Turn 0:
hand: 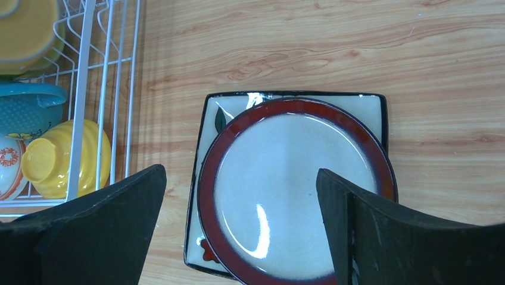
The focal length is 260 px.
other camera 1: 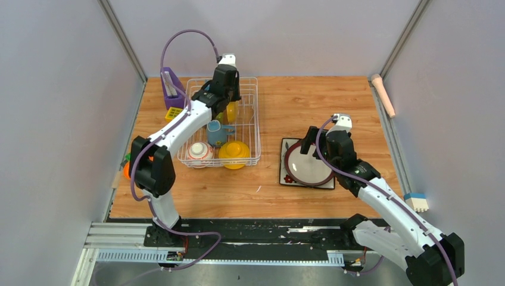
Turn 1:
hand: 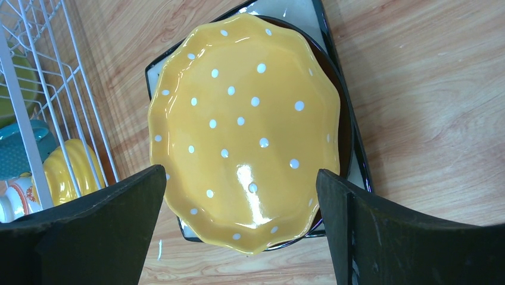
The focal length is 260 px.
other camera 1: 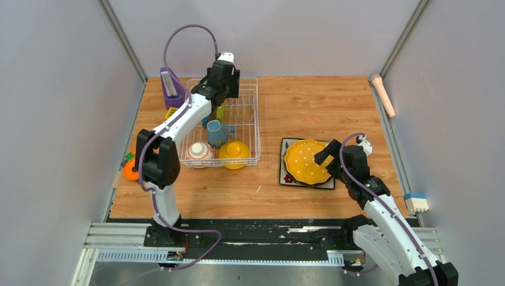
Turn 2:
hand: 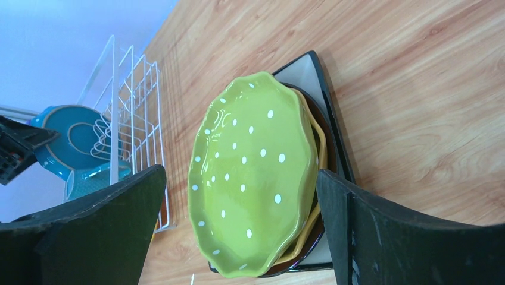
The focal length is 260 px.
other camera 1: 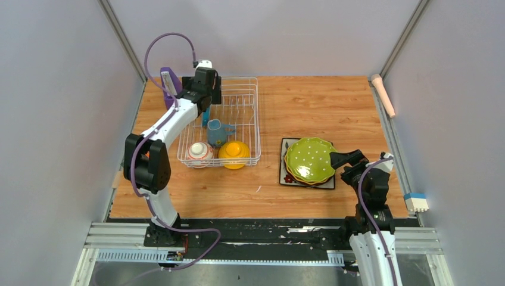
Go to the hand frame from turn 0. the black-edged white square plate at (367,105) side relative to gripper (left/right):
right
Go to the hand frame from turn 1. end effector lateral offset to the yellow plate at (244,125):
right: 0.1 centimeters
